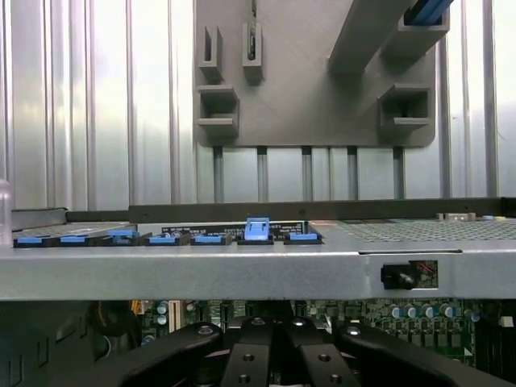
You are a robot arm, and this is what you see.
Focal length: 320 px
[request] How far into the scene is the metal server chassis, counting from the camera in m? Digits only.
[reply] 0.112
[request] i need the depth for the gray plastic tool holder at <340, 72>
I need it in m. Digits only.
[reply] 0.276
